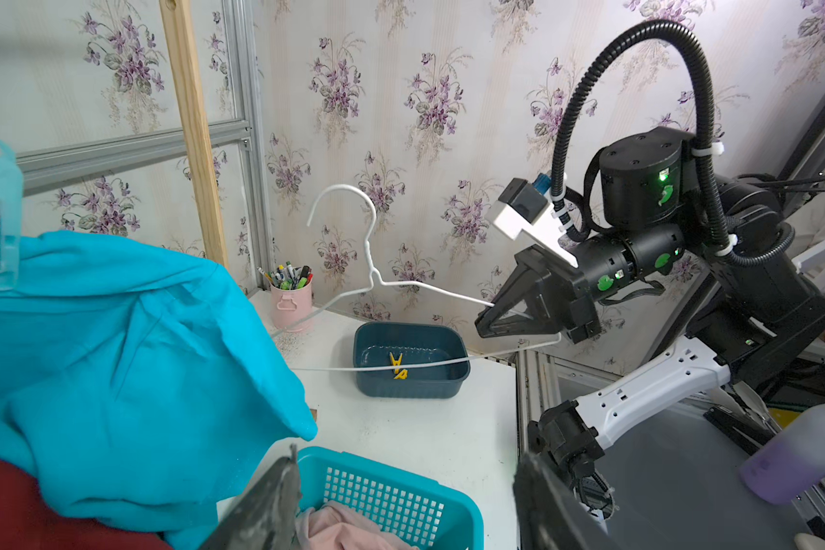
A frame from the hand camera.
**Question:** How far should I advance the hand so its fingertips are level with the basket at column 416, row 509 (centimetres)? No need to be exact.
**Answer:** 21 centimetres.

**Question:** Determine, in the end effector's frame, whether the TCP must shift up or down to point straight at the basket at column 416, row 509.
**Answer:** Down.

